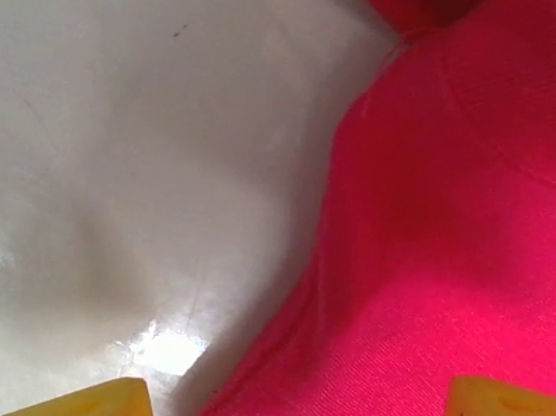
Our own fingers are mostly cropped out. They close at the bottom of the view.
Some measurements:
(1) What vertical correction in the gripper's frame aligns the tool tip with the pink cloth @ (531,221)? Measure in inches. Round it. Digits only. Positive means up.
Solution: 1
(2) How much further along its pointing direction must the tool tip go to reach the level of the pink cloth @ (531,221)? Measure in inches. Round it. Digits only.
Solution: 1
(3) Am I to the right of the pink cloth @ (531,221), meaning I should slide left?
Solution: no
